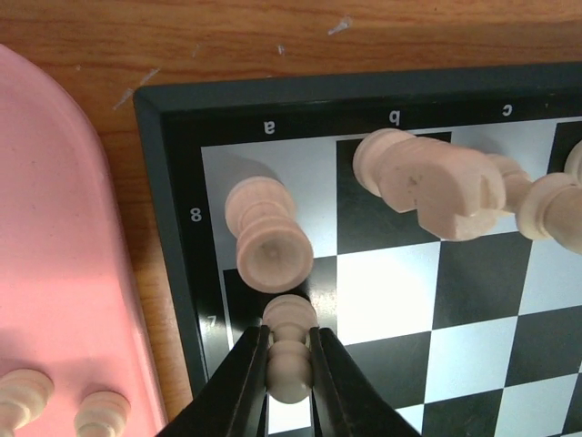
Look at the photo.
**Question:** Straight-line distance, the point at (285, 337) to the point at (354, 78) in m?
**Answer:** 0.065

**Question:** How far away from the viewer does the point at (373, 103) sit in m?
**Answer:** 0.087

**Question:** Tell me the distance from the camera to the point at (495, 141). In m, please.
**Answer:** 0.096

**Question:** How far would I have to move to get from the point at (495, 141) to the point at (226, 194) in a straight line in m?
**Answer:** 0.073

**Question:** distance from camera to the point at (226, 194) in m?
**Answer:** 0.088

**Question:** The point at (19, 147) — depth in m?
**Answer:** 0.088

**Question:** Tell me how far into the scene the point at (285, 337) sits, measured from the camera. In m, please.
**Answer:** 0.089

